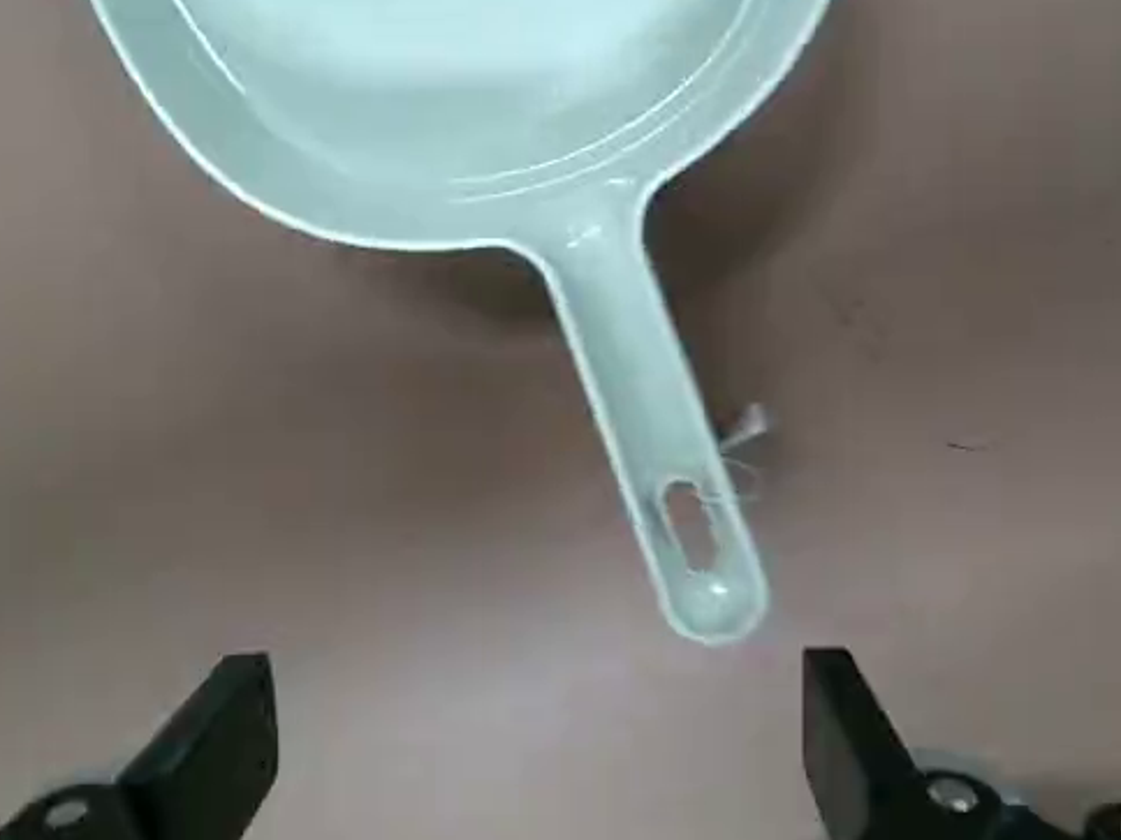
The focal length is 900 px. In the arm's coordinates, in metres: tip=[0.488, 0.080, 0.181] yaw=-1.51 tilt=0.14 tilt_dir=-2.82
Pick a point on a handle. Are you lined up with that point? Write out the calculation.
Handle: pixel (596, 264)
Spot straight below the gripper: (557, 373)
Offset right in the image ~ 0.012 m
Offset up in the image ~ 0.051 m
Image right, in the arm's axes = (cos(yaw), sin(yaw)) = (cos(-1.51), sin(-1.51)) = (0.061, -0.998)
Image up, in the arm's axes = (-sin(yaw), cos(yaw)) = (0.998, 0.061)
Move = offset right * image right + offset up * image up = 0.012 * (0.061, -0.998) + 0.051 * (0.998, 0.061) = (0.052, -0.009) m
New position = tip + move = (0.488, 0.080) + (0.052, -0.009) = (0.540, 0.071) m
Distance to move = sqrt(0.052**2 + (-0.009)**2) = 0.053 m
Lined up (within 0.02 m)? 0.053 >= 0.02, so no
